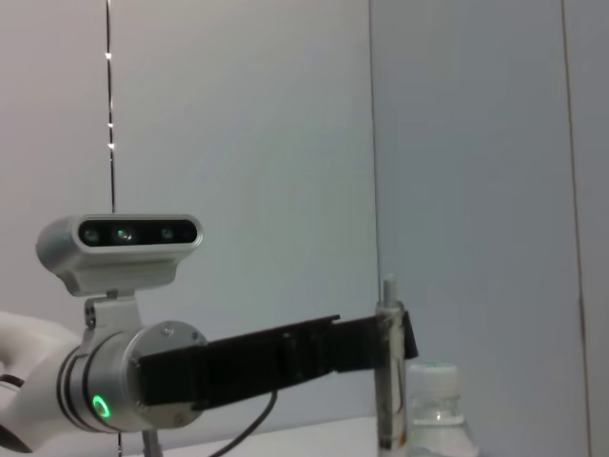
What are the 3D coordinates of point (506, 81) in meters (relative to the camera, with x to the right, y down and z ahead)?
(0.225, -0.171, 0.669)

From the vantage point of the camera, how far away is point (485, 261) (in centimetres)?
70.4

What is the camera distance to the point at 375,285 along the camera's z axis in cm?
94.0

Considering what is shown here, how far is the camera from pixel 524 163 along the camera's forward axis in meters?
0.642

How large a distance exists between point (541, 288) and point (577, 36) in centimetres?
25.9

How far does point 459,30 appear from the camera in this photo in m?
0.749

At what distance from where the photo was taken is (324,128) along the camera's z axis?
91.7cm

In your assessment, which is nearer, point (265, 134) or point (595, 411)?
point (595, 411)

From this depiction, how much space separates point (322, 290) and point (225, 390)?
2.109 ft

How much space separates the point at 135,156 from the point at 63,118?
0.331ft

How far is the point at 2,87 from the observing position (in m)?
0.738

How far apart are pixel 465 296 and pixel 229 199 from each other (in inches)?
14.20

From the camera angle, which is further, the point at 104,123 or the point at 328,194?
the point at 328,194

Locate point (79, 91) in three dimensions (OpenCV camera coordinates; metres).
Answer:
(-0.308, -0.184, 0.773)

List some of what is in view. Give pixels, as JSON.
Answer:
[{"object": "pen", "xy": [388, 371]}]

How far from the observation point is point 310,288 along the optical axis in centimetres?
89.3

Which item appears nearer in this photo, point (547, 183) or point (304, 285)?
point (547, 183)

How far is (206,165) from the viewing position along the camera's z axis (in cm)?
83.8
